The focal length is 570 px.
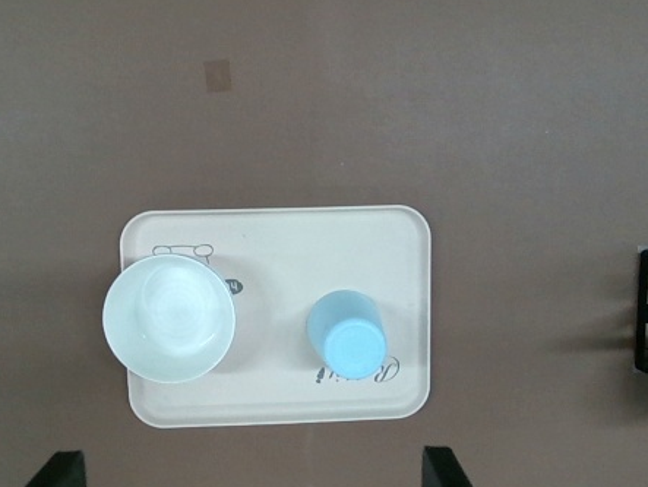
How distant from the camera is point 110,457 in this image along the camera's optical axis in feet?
1.883

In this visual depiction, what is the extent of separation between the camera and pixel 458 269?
0.588m

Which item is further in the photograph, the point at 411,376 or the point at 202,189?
the point at 411,376

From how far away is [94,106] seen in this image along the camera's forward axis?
0.534 metres

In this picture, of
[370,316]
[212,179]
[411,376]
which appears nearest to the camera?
[370,316]

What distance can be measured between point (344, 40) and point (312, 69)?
0.137 ft

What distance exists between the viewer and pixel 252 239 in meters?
0.563

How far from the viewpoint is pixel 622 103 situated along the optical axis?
0.585 metres

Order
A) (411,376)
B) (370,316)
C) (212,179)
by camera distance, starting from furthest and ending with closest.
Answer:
(411,376) > (212,179) > (370,316)

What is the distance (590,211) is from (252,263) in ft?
1.148

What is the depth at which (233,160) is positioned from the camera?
55.3 centimetres

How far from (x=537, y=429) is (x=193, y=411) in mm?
365

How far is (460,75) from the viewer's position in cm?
56.6

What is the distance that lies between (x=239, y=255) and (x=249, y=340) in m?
0.088

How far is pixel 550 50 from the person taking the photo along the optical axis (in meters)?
0.572

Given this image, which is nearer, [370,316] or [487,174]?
[370,316]

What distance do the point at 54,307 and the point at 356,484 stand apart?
0.363 m

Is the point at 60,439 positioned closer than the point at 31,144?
No

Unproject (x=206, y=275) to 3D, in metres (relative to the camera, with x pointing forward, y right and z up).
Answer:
(0.532, -0.111, -0.030)

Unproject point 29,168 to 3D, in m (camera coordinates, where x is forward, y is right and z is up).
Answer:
(0.535, -0.286, 0.073)

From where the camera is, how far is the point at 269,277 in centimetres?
56.8

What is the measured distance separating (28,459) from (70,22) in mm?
441

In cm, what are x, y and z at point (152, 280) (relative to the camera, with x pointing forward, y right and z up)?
(54.0, -16.6, -3.5)
